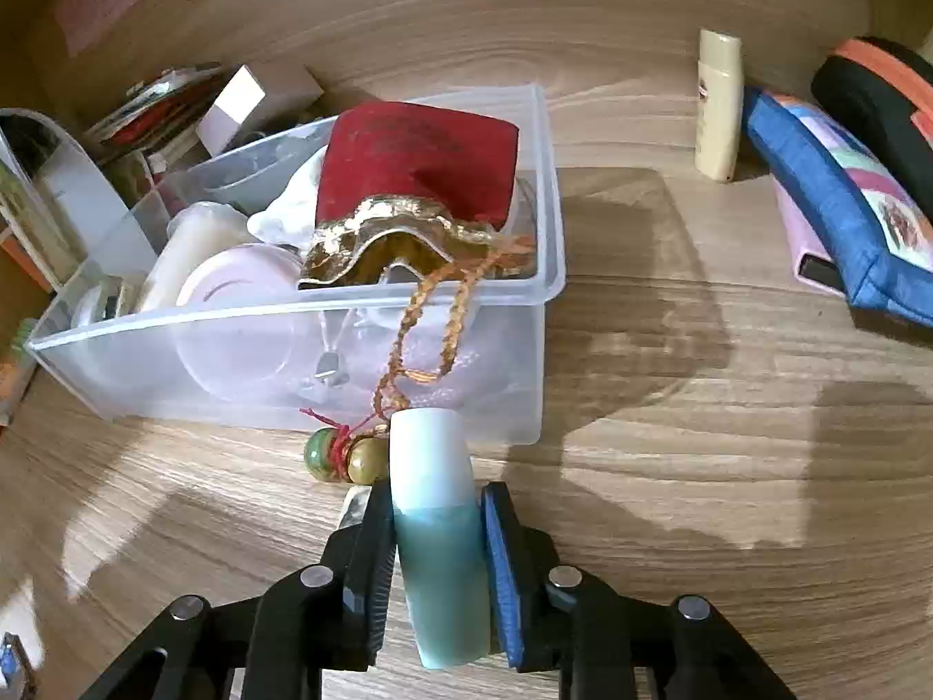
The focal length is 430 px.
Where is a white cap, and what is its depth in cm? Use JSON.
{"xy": [431, 459], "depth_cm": 10.9}
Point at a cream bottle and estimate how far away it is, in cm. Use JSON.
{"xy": [719, 104], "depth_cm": 16.6}
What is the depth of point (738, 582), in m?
0.10
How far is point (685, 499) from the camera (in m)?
0.12
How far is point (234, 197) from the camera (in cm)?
24.6
